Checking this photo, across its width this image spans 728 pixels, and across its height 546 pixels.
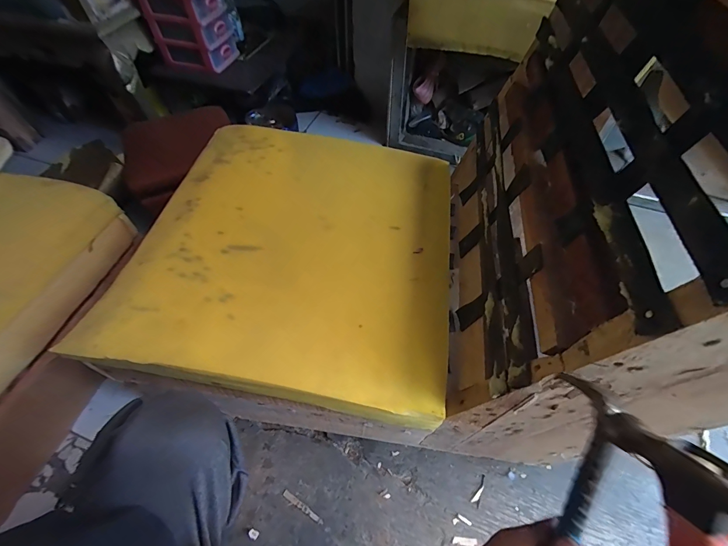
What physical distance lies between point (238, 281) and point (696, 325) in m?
0.467

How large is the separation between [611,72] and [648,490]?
683 mm

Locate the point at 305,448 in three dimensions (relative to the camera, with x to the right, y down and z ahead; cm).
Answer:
(-11.0, 32.9, 62.7)

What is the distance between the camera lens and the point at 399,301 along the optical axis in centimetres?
49.4

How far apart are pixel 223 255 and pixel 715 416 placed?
580mm

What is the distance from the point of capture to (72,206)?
534 millimetres

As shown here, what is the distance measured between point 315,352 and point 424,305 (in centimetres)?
17.2

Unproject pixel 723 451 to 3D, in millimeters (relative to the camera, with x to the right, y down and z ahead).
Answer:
(672, 334, 625)

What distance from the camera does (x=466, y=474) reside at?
60.5 cm

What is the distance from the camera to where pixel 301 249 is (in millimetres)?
519

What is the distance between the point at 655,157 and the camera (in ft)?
0.804

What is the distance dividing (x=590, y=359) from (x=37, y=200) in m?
0.733

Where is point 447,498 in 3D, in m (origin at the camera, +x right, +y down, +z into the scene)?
(0.146, 0.395, 0.585)

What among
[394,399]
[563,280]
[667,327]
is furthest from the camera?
[394,399]

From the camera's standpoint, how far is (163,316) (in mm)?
430

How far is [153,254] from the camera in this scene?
19.16 inches

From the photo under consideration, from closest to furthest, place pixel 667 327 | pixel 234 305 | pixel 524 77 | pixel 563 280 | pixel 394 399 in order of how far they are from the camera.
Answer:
1. pixel 667 327
2. pixel 563 280
3. pixel 394 399
4. pixel 234 305
5. pixel 524 77

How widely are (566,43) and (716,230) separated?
34.5cm

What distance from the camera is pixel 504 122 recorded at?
51.9 centimetres

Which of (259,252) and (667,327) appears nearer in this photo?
(667,327)

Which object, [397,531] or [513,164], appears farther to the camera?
[397,531]

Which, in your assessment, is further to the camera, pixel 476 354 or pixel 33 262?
pixel 33 262

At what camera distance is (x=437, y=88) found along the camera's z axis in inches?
42.41
